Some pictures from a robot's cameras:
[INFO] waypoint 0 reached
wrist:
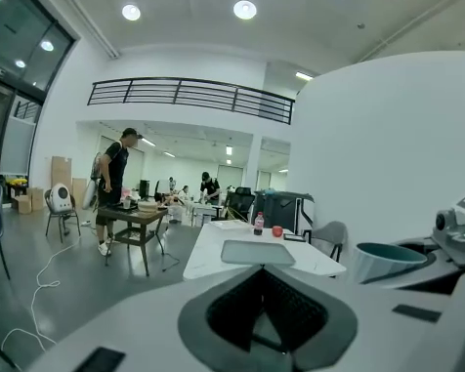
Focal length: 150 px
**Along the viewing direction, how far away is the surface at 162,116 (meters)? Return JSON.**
{"answer_m": 3.37}

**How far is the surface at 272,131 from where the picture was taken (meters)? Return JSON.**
{"answer_m": 3.35}

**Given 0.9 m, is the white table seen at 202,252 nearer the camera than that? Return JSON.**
{"answer": true}

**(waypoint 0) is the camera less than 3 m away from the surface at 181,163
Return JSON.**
{"answer": false}

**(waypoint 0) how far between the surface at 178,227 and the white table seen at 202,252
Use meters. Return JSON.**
{"answer_m": 2.92}

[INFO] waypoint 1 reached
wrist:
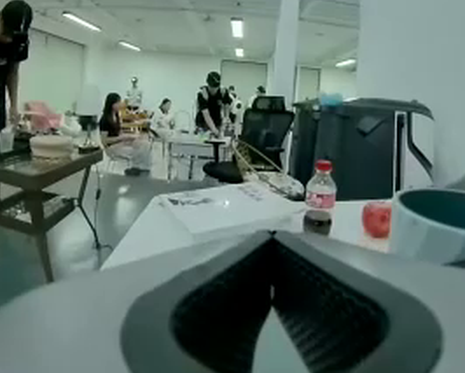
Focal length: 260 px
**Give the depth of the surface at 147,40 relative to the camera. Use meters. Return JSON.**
{"answer_m": 5.19}

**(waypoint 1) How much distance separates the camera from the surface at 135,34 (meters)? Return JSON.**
{"answer_m": 4.99}

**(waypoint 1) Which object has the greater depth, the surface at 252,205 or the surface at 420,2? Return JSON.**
{"answer": "surface at 420,2"}

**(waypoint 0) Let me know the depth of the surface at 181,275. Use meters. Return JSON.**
{"answer_m": 1.53}

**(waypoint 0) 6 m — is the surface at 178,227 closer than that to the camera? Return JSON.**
{"answer": true}

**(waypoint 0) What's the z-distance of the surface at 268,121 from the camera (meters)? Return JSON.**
{"answer_m": 3.37}

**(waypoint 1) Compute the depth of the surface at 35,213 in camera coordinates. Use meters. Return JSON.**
{"answer_m": 1.12}

